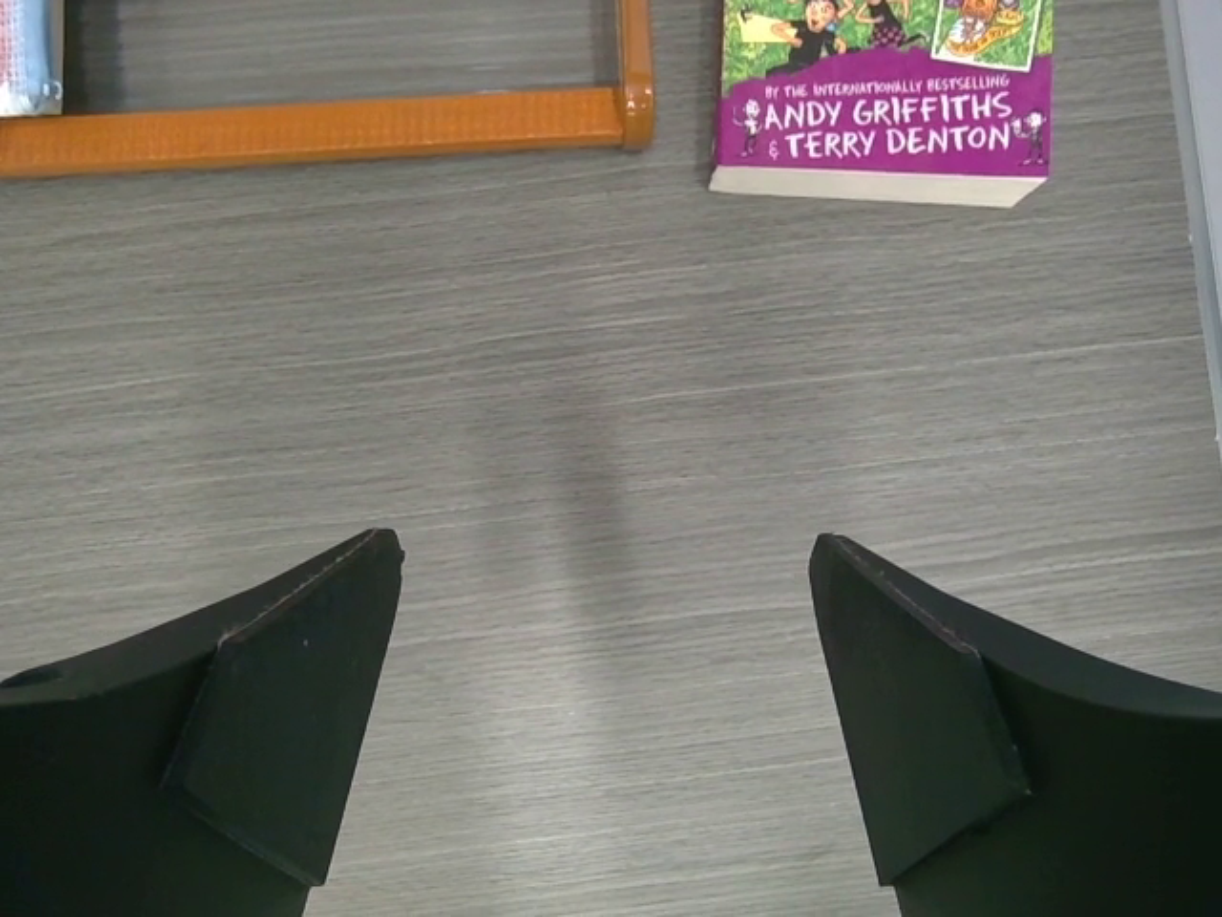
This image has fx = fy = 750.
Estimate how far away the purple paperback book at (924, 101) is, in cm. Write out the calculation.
Actual span ≈ 12.7 cm
Edge pixels: (720, 97), (1051, 104)
Span in pixels = sqrt((1051 - 720)^2 + (104 - 97)^2) = 331 px
Distance from the camera = focal length * actual span / span in pixels = 750 * 12.7 / 331 = 28.8 cm
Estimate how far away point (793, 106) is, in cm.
28.9
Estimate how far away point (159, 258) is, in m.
0.307
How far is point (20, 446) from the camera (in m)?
0.303
